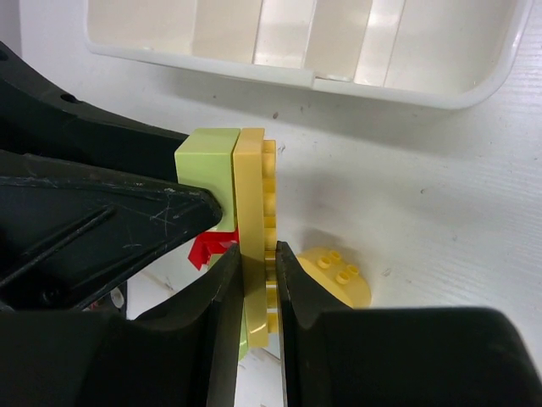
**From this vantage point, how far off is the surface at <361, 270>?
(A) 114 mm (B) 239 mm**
(B) 239 mm

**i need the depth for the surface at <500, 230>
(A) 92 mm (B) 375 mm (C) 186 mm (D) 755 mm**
(C) 186 mm

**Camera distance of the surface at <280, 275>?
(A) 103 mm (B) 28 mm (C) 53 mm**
(A) 103 mm

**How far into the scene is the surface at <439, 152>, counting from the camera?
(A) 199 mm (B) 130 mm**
(A) 199 mm

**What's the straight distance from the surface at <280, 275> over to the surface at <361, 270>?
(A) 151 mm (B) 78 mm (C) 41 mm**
(A) 151 mm

